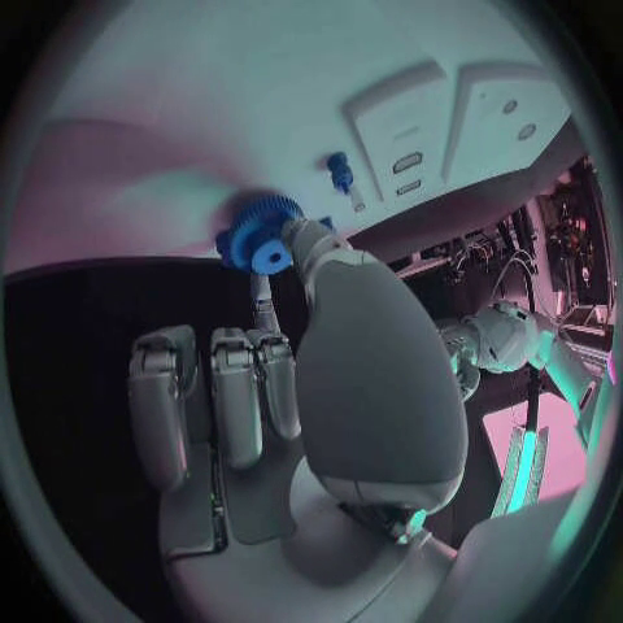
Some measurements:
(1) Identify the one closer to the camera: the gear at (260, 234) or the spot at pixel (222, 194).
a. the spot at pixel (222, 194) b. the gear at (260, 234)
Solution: a. the spot at pixel (222, 194)
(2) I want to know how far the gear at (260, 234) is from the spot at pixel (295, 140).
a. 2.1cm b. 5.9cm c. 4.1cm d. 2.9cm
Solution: b. 5.9cm
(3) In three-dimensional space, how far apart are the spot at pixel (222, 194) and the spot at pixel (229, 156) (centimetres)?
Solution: 2.7cm
